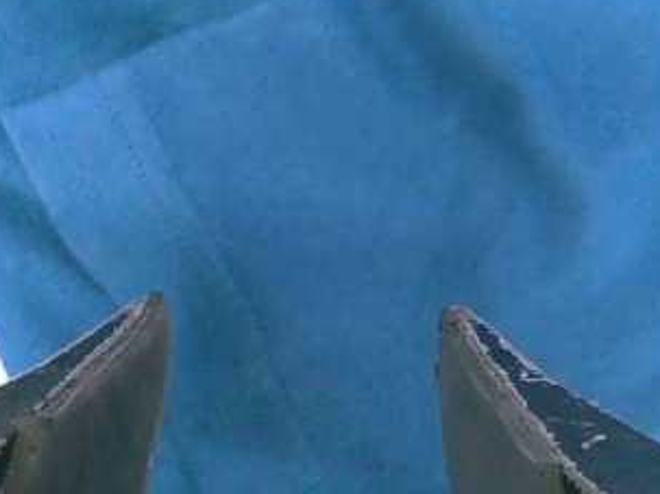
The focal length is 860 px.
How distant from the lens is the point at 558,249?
197 mm

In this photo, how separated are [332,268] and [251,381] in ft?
0.099

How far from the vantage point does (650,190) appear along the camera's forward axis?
0.199 meters

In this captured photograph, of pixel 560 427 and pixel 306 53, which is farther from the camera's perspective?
pixel 306 53

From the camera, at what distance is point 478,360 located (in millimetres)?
116

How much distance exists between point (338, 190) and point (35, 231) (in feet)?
0.207

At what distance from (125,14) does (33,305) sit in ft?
0.204

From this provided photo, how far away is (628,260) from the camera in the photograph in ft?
0.659

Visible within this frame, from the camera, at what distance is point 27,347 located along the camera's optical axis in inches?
6.90

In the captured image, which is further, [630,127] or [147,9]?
[630,127]

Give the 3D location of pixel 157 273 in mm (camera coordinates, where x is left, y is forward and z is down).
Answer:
(36, 178, 5)

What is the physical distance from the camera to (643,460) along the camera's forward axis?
0.082 meters

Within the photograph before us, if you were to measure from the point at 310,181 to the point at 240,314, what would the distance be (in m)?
0.032

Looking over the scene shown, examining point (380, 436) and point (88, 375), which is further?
point (380, 436)

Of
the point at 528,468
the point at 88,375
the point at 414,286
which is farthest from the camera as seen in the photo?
the point at 414,286

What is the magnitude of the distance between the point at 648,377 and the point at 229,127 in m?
0.116

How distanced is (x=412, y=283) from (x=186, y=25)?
74 mm

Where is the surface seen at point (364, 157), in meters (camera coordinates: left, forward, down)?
(-0.008, 0.184, -0.019)

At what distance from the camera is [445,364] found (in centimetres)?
14.8

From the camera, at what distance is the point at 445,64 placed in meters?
0.185

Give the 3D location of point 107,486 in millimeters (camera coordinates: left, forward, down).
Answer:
(29, 114, 32)

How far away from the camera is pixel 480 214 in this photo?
0.628 ft

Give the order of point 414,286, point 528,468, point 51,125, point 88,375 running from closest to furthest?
point 528,468 → point 88,375 → point 51,125 → point 414,286
